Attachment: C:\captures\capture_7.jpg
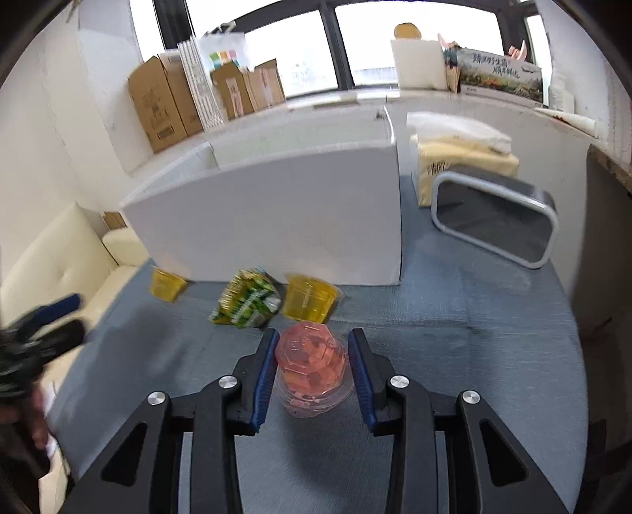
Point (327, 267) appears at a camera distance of 19.9 cm.
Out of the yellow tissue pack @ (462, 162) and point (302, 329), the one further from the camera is the yellow tissue pack @ (462, 162).
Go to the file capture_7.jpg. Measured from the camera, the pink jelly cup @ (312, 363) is 10.4 cm away.
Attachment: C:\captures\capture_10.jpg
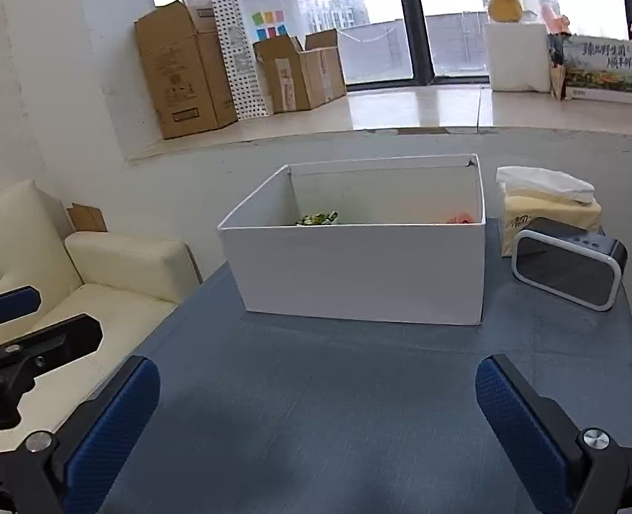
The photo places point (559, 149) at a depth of 50.7 cm.
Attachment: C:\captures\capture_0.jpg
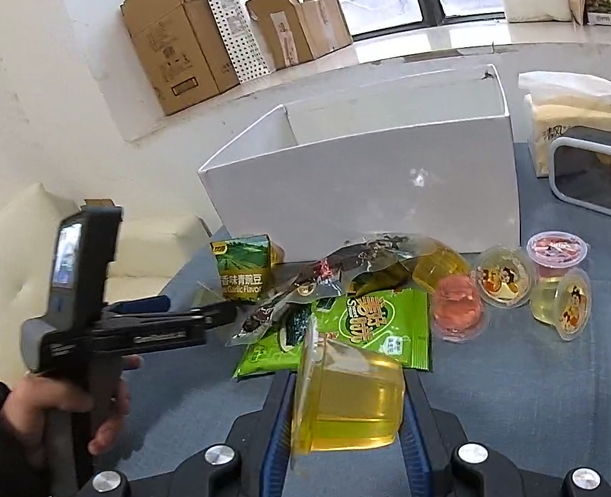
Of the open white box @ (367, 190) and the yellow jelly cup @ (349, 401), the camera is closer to the yellow jelly cup.
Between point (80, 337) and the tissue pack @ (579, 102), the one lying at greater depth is the tissue pack @ (579, 102).
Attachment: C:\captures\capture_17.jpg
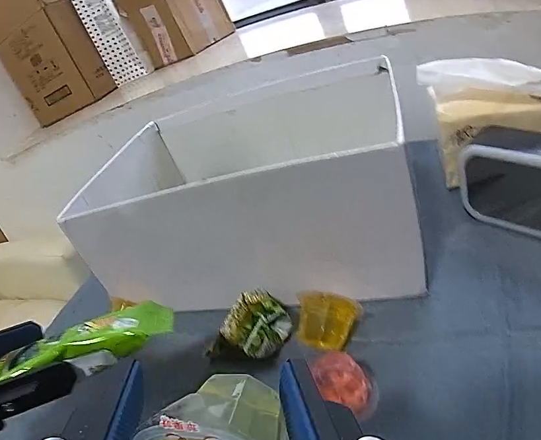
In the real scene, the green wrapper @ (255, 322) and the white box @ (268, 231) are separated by 6.2 cm, point to point.
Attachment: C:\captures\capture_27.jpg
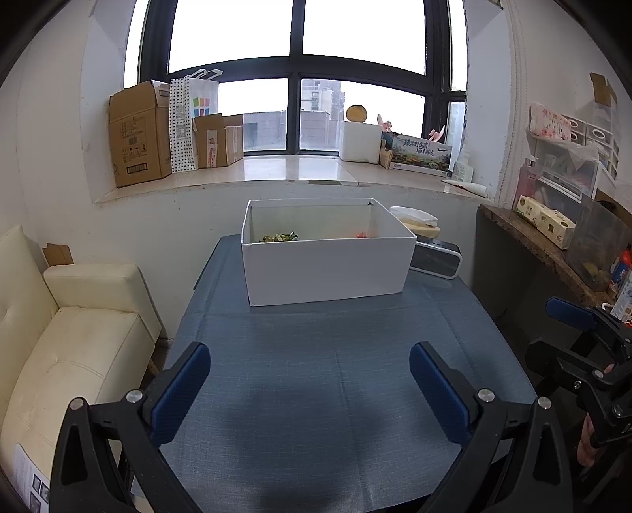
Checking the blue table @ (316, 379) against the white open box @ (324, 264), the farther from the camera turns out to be the white open box.
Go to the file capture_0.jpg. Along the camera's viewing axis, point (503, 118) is 22.6 cm out.
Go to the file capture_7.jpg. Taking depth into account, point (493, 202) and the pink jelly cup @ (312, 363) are 20.4 cm apart.
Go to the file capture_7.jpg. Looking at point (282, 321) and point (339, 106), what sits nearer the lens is point (282, 321).
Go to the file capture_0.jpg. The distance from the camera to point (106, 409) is 22.9 cm.
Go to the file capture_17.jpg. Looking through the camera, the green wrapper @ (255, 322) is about 26.9 cm away.
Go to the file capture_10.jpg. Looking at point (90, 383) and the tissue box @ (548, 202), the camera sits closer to the tissue box @ (548, 202).
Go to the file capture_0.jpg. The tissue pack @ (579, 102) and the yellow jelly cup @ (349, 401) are 37.9 cm apart.
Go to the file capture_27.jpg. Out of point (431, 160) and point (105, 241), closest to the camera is point (105, 241).
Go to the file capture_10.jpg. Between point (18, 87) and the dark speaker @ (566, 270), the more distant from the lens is point (18, 87).
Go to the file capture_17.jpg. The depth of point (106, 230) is 30.4 cm.
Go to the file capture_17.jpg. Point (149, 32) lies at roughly 83.6 cm from the camera.
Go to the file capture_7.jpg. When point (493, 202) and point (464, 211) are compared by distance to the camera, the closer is point (493, 202).
